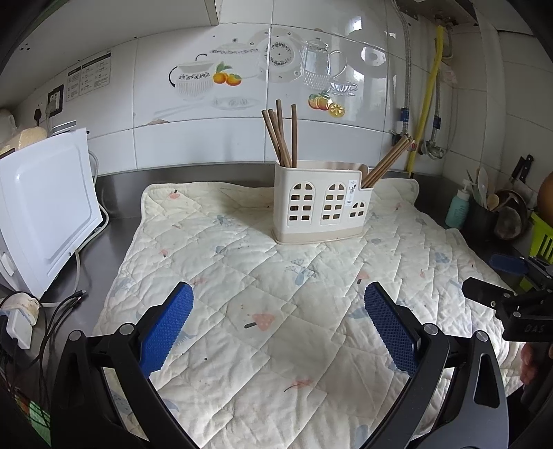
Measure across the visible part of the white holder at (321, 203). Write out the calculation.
True span ≈ 15.7 cm
Opposite edges: (323, 161), (323, 241)
Span in pixels = 241 - 161 = 80 px
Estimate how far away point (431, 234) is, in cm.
44.7
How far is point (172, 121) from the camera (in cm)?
41.4
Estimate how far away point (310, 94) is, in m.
0.442
